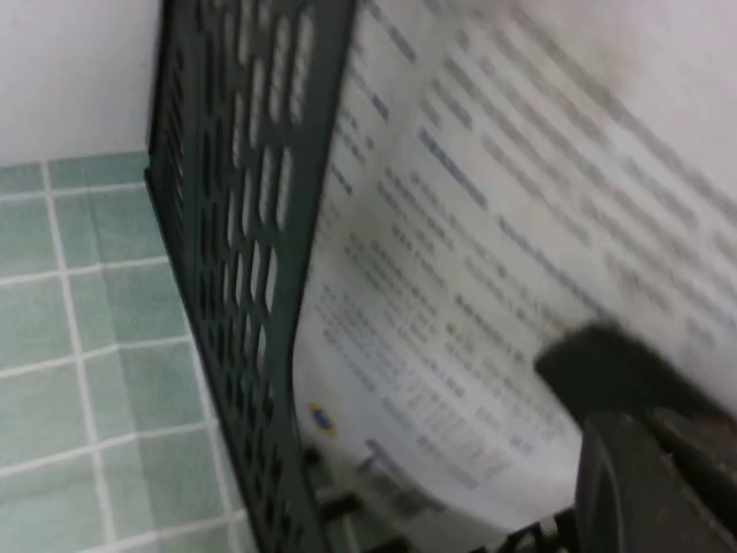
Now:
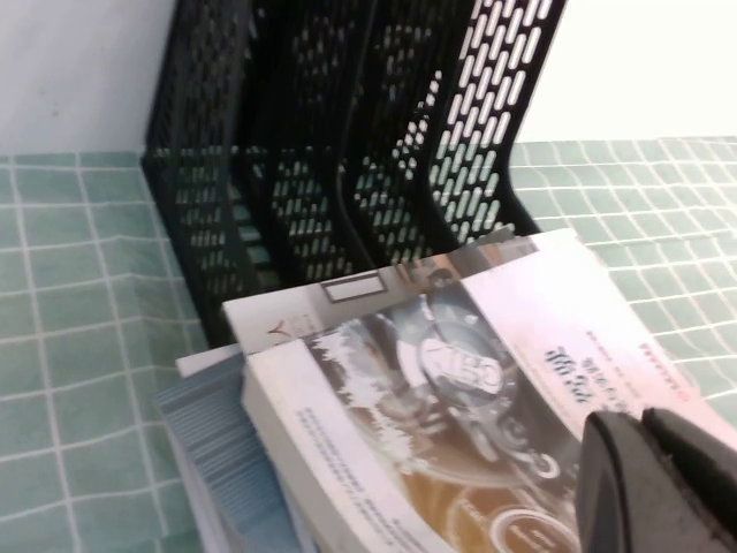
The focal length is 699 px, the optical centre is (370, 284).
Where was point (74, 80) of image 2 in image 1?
[15, 63]
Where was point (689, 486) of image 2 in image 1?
on the gripper
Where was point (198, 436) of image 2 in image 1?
out of view
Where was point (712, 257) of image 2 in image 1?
out of view
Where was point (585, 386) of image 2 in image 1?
out of view
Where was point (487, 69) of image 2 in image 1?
out of view
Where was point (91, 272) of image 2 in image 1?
[58, 414]
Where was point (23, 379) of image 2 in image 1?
out of view
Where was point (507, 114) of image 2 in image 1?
out of view
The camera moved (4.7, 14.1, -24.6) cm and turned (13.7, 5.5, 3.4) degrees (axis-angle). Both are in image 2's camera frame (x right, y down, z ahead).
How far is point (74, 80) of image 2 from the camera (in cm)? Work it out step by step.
In image 1: (15, 63)
Lens distortion: small
With the camera's turn undone = (15, 63) rotated by (-13.7, -5.5, -3.4) degrees = (-64, 253)
Disparity in y = 253 - 80 = 173 px
Pixels from centre = 253 - 284 = -31 px
Depth = (focal length · move down - pixels from centre · move ahead) / disparity = (699 · 14.1 - (-31) · (-24.6)) / 173 = (9855.9 - 762.6) / 173 = 9093.3 / 173 = 52.6 cm
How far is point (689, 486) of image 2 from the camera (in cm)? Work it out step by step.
In image 1: it moves with the camera, so can't triangulate
Depth ≈ 9.0 cm
